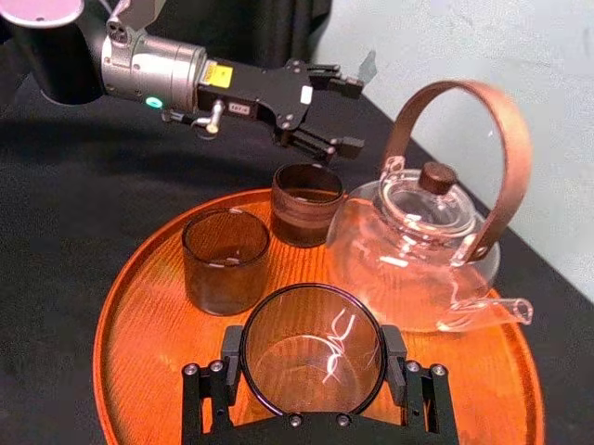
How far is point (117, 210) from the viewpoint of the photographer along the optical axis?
378mm

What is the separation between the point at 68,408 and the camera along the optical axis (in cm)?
22.8

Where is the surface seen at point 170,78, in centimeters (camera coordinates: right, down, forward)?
(-10.9, -12.7, 30.7)

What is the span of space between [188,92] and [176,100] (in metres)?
0.014

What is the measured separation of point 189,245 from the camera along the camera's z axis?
286mm

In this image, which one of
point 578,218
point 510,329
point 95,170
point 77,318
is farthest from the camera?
point 95,170

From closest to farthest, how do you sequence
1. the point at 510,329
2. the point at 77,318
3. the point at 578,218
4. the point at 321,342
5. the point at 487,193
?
the point at 321,342, the point at 77,318, the point at 510,329, the point at 578,218, the point at 487,193

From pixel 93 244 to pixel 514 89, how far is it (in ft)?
1.647

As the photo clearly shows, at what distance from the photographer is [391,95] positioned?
0.690m

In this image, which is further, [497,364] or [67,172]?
[67,172]

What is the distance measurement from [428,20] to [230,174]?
1.344ft

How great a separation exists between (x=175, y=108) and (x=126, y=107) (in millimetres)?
297

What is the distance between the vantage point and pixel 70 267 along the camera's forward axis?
12.32 inches

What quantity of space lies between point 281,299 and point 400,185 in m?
0.165

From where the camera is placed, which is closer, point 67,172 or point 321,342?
point 321,342

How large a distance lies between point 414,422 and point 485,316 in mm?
145

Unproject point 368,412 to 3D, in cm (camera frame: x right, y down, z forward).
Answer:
(4.7, 12.6, 24.8)

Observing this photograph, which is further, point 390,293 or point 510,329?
point 510,329

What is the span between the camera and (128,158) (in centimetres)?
45.6

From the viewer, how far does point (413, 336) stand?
0.304 meters

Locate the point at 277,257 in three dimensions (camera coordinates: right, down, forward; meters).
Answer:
(-0.022, 0.028, 0.355)

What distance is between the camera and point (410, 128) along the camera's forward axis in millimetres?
314

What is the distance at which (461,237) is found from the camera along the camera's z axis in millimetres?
265
